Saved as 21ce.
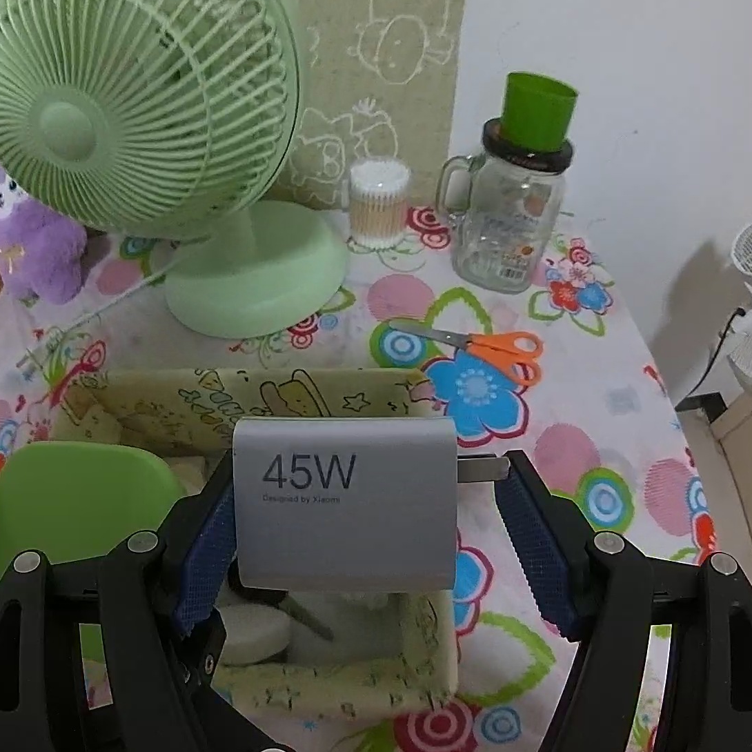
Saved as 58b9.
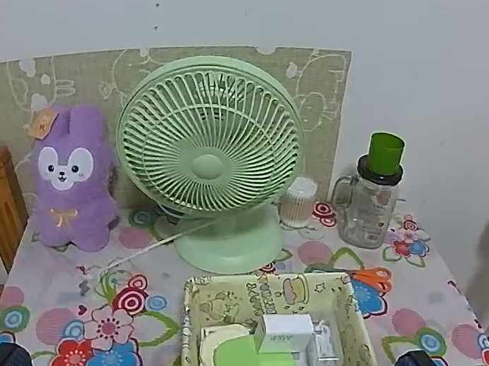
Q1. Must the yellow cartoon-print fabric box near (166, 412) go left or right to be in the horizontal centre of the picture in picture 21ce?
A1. right

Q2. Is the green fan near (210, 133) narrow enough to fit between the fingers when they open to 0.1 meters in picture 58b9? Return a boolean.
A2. False

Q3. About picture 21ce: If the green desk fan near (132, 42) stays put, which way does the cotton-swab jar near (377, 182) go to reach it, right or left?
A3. left

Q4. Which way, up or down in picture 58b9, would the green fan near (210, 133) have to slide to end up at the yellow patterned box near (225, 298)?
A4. down

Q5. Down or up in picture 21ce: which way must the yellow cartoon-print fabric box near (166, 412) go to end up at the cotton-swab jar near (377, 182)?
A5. up

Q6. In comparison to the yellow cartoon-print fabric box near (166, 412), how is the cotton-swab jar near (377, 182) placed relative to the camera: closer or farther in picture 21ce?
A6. farther

